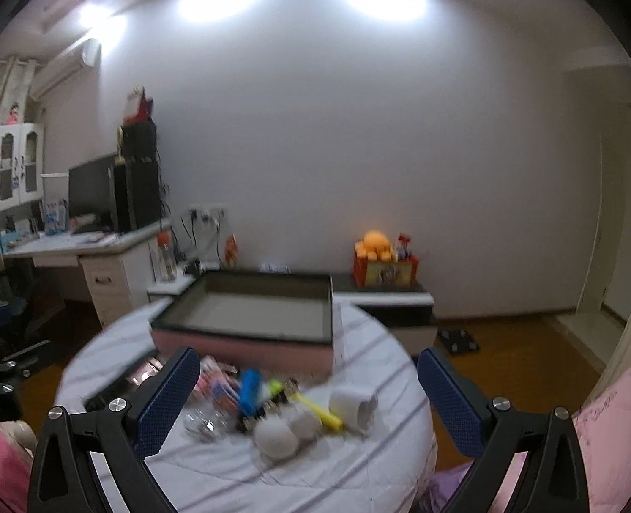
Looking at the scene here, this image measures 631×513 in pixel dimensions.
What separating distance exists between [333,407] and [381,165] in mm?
1344

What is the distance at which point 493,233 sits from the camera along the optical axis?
59.16 inches

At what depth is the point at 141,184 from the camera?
1.099 metres

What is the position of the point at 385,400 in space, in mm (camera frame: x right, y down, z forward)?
(91, 180, 285)

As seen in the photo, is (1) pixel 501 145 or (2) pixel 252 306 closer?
(2) pixel 252 306

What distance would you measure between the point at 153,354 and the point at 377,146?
1396mm

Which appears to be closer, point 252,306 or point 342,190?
point 252,306

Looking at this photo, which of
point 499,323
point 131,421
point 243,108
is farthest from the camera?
point 499,323

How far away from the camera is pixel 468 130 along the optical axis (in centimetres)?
129.3

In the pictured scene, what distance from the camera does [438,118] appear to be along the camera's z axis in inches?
50.19

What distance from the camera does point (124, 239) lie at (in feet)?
3.169

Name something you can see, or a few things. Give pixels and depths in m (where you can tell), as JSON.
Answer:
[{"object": "blue tube", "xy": [249, 390], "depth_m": 0.263}, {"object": "yellow marker", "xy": [312, 404]}]

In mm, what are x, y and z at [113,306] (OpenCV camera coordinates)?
(-989, 225, 979)

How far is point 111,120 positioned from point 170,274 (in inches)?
46.97

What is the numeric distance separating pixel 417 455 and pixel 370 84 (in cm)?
156.7

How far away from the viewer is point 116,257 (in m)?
0.904

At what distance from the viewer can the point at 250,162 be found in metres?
1.334

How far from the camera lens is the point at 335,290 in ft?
4.277
